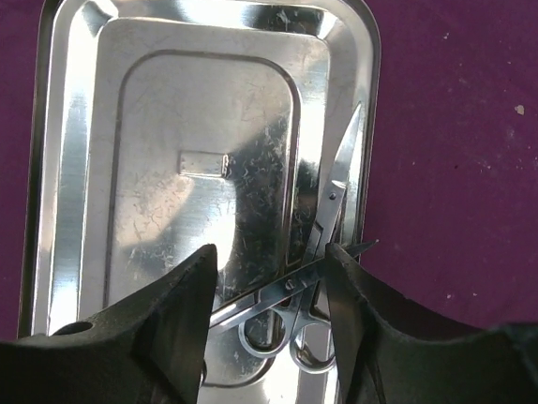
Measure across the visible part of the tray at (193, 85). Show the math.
True size: about 17.1 cm
Edge pixels: (33, 145), (367, 166)
Size in the image = sqrt((367 - 33)^2 + (166 - 145)^2) = 335 px
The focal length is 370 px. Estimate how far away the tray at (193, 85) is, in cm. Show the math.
Depth = focal length * true size / size in the image = 370 * 17.1 / 335 = 18.9 cm
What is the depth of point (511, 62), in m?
0.180
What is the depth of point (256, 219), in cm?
18.6
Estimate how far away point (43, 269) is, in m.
0.191
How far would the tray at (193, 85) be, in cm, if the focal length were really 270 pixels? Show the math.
Depth = focal length * true size / size in the image = 270 * 17.1 / 335 = 13.8 cm
